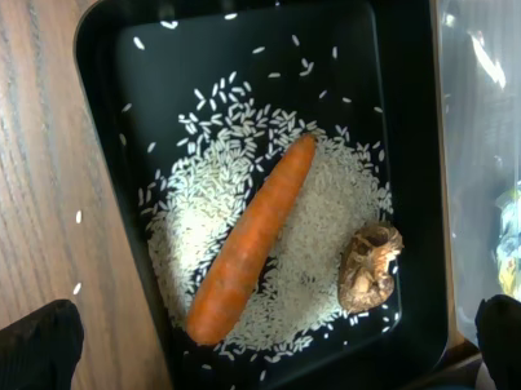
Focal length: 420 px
Q: How long is the carrot at its longest point? Give it in inches. Reply in plain English.
A: A ruler laid along the carrot would read about 5.3 inches.
Q: Could you tell me whether the carrot would fit into a gap 0.5 inches wide? Answer yes or no.
A: no
Q: For this image, determine the depth of the black tray. Give it in inches. Reply in plain English.
A: Seen from the camera, the black tray lies at a depth of 10.2 inches.
